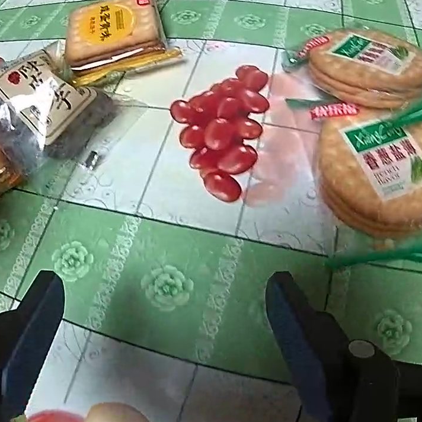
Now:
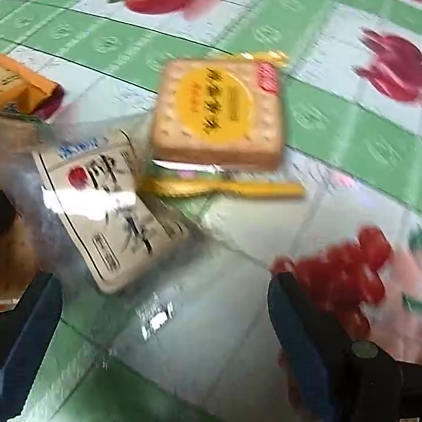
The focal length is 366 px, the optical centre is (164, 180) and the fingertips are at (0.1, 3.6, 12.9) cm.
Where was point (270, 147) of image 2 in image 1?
[148, 34]
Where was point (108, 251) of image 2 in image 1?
[42, 115]
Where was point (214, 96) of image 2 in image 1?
[105, 19]
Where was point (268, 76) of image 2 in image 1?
out of view
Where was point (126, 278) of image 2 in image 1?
[58, 129]
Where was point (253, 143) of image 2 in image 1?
[136, 35]
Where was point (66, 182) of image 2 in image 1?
[8, 82]
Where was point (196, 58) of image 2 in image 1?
[91, 4]
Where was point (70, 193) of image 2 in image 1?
[11, 88]
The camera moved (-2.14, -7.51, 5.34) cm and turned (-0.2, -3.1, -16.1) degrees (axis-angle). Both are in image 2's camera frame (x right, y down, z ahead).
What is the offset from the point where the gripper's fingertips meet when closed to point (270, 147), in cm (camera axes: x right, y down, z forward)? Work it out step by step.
In image 1: (148, 34)
Lens distortion: too large to triangulate
Depth by eye ≈ 16.5 cm
Right of the camera ≈ 5.0 cm
Down from the camera ≈ -1.5 cm
Offset = (right, down, depth) − fingertips = (5.0, -1.5, 16.5) − (0.1, 3.6, 12.9) = (4.9, -5.1, 3.6) cm
Between the fingers? no
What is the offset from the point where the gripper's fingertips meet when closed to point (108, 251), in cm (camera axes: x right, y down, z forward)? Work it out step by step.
In image 1: (42, 115)
Lens distortion: small
Corrected for the turn = (42, 115) rotated by (0.2, 3.1, 16.1) degrees = (86, 87)
Parallax in y = 87 − 251 = -164 px
Pixels from centre = 87 − 180 = -93 px
Depth = (focal length × move down − pixels from centre × move ahead) / parallax = (366 × (-7.51) − (-93) × 5.34) / (-164) = (-2748.66 − (-496.62)) / (-164) = -2252.04 / (-164) = 13.7 cm
Right of the camera = (x − centre x) × depth / focal length = (108 − 164) × 13.7 / 366 = -2.1 cm
Down from the camera = (y − centre y) × depth / focal length = (251 − 180) × 13.7 / 366 = 2.7 cm
Offset = (right, down, depth) − fingertips = (-2.1, 2.7, 13.7) − (0.1, 3.6, 12.9) = (-2.2, -0.9, 0.8) cm
Between the fingers? maybe
